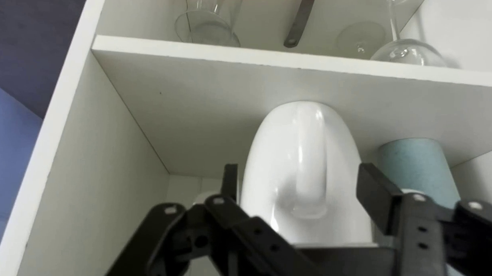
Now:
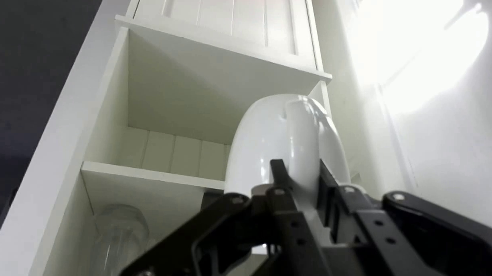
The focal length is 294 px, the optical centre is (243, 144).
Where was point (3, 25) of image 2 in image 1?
out of view
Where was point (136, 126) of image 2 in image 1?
out of view
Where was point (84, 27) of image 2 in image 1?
out of view
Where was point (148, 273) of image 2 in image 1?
on the gripper
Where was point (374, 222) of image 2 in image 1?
on the gripper
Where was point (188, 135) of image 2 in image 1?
out of view
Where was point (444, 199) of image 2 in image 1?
out of view
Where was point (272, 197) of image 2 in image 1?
on the gripper
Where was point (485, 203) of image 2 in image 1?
out of view
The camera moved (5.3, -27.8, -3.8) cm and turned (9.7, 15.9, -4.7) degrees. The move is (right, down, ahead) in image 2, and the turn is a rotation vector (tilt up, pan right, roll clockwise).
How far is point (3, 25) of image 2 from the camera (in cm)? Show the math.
Same point in image 1: out of view, so can't triangulate
Estimated depth ≈ 151.4 cm
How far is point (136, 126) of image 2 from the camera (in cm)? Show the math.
Same point in image 1: out of view, so can't triangulate
Estimated depth ≈ 69.7 cm
